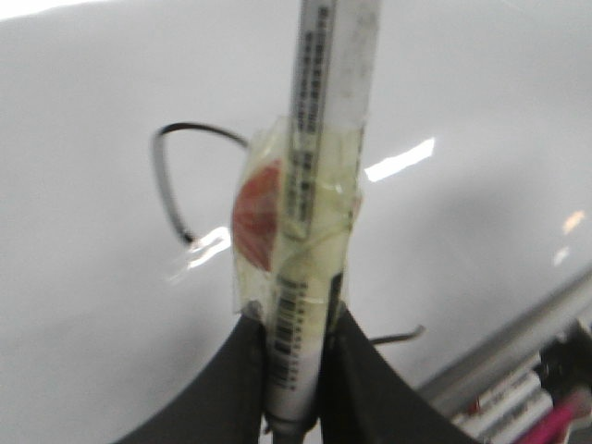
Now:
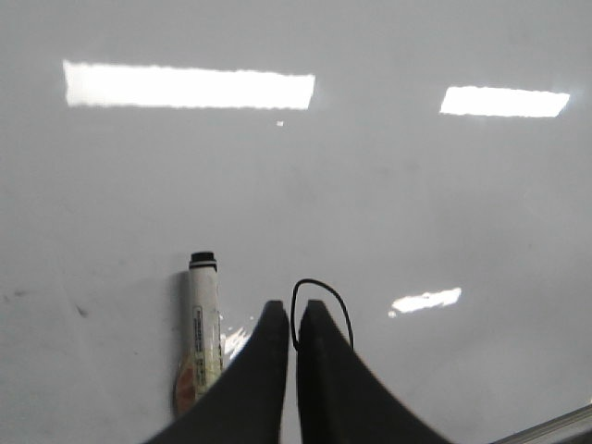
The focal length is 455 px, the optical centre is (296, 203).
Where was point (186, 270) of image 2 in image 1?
out of view
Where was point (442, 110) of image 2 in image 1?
out of view
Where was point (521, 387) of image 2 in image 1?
[544, 229]
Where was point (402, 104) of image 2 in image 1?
out of view
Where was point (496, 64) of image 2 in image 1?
out of view
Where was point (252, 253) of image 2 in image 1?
[60, 89]
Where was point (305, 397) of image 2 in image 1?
on the gripper
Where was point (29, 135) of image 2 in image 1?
out of view
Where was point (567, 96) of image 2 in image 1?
out of view
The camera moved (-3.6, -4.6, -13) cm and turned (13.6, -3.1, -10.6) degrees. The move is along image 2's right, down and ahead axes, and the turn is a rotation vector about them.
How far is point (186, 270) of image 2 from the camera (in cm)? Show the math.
Same point in image 1: out of view, so can't triangulate
Estimated depth ≈ 27.2 cm
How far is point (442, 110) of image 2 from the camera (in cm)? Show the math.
Same point in image 1: out of view, so can't triangulate
Estimated depth ≈ 39.8 cm
